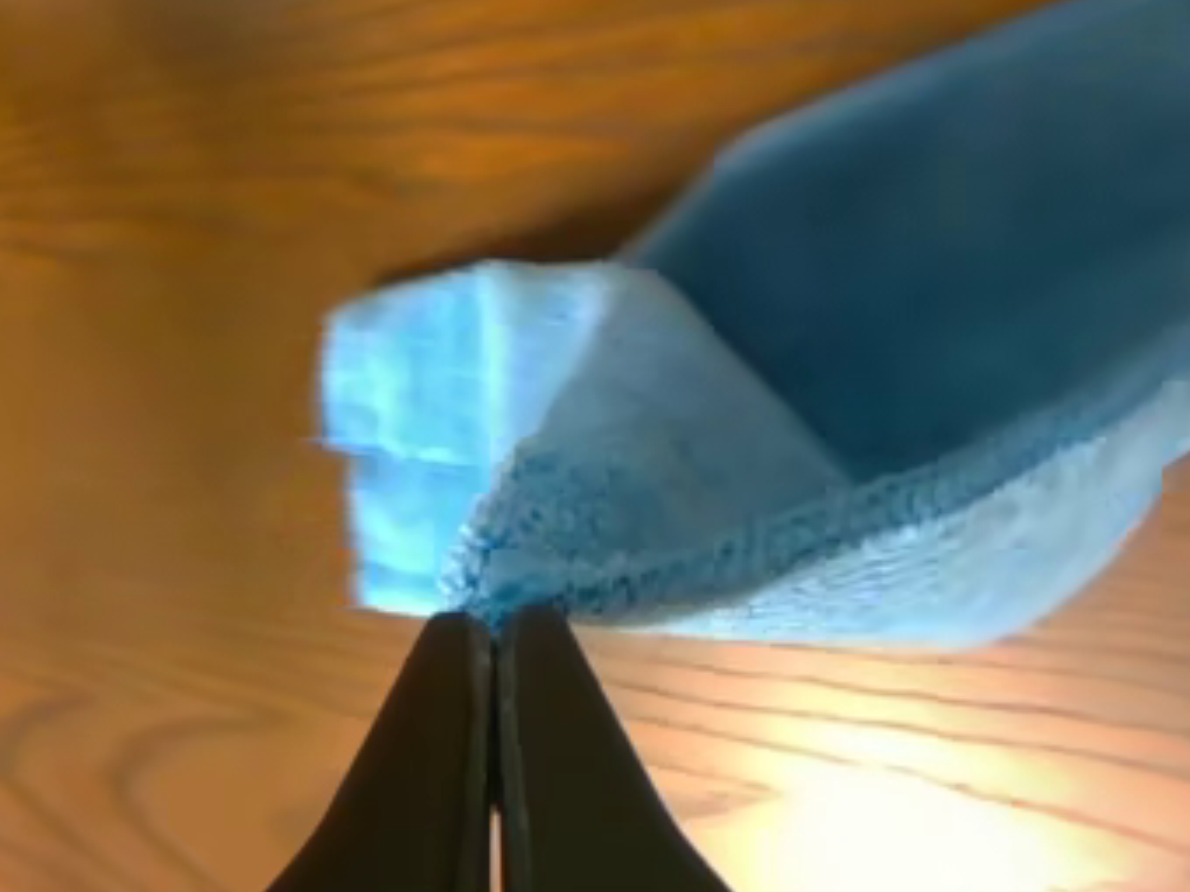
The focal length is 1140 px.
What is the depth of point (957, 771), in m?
0.272
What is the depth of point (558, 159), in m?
0.339
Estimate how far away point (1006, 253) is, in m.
0.248
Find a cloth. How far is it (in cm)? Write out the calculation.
Pixel: (950, 386)
Endpoints: (859, 87), (1067, 599)
Size in pixels = sqrt((1067 - 859)^2 + (599 - 87)^2) = 553 px
True size: about 12.8 cm
Depth = focal length * true size / size in pixels = 1140 * 12.8 / 553 = 26.4 cm
